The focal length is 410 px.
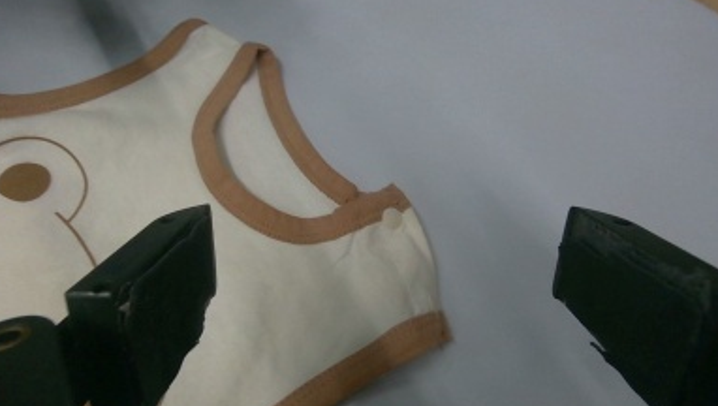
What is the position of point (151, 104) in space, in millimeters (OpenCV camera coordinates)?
(-109, -52, 210)

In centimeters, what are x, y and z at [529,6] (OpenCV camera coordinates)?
(10.2, -11.8, 24.9)

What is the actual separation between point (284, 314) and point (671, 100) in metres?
0.219

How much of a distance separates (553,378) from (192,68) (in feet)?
0.739

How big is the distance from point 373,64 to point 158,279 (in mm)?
185

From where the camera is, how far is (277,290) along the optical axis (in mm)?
163

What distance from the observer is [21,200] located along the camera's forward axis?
0.182 m

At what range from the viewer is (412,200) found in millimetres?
184

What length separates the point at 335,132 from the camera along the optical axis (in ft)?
0.664

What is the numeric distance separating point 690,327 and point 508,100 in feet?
0.552

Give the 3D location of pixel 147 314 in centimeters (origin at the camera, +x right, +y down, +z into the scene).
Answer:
(-3.4, 1.8, 6.4)

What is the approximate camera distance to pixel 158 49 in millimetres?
227

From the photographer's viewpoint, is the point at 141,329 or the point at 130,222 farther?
the point at 130,222

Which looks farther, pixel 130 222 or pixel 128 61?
pixel 128 61

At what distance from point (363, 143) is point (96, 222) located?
127 millimetres

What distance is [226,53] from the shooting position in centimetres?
22.8

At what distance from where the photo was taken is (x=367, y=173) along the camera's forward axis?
0.191 metres

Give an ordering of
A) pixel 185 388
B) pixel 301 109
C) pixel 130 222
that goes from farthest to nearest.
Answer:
1. pixel 301 109
2. pixel 130 222
3. pixel 185 388

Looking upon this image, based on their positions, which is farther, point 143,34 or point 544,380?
point 143,34

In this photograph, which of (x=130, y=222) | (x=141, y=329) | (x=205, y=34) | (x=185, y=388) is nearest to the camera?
(x=141, y=329)

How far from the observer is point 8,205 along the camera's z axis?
0.181m

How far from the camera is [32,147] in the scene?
0.645ft
